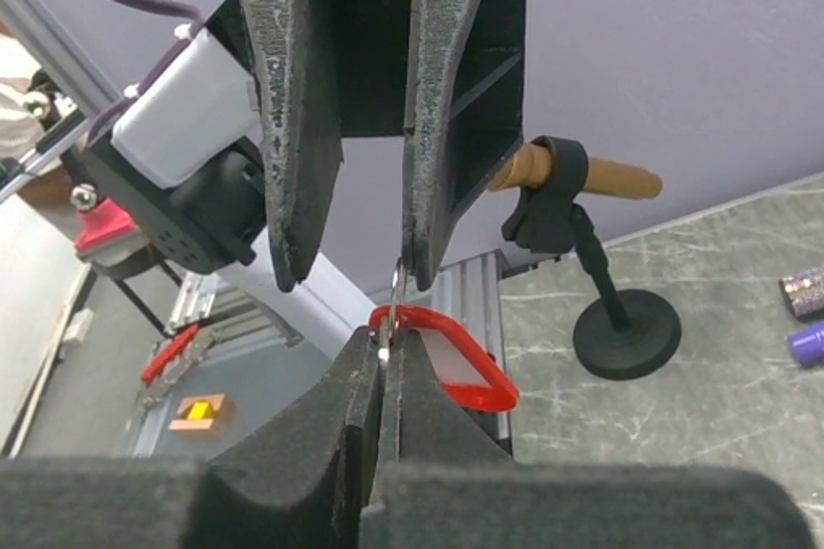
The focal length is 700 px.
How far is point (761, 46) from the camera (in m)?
0.712
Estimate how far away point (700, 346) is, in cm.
68.8
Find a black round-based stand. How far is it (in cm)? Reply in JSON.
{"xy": [622, 351], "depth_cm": 70.8}
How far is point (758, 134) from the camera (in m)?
0.778
